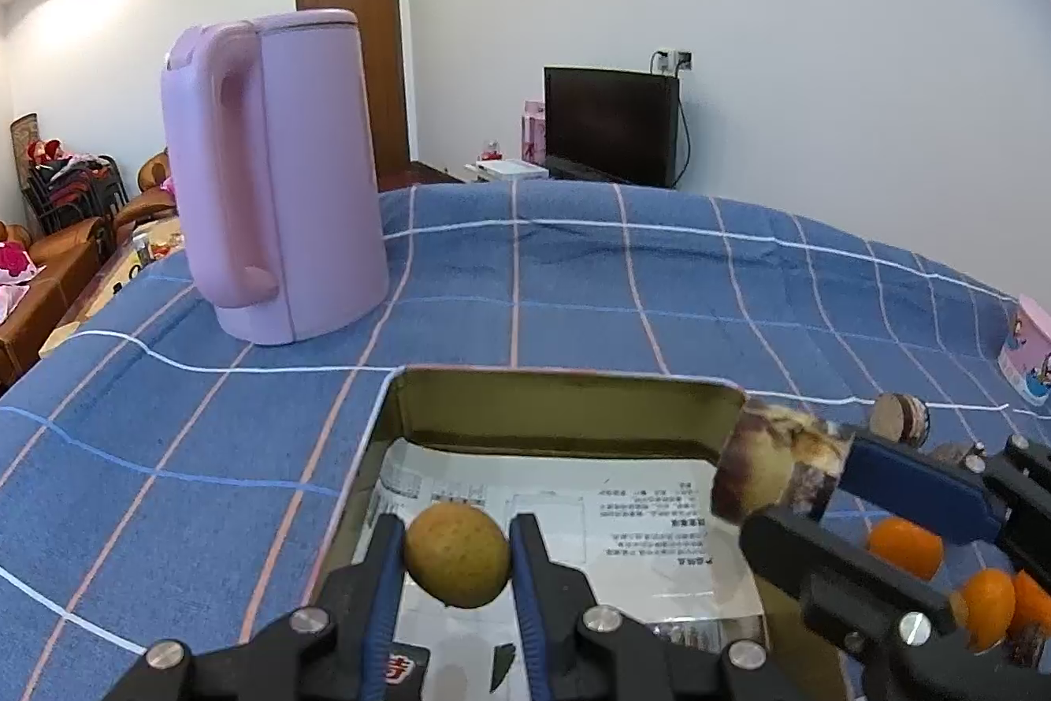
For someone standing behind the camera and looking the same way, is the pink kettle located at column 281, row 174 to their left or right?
left

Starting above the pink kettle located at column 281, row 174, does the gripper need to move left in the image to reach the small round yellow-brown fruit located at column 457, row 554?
no

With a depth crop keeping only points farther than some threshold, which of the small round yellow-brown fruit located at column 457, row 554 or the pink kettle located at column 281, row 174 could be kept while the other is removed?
the pink kettle

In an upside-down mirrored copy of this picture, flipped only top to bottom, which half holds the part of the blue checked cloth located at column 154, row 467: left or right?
left

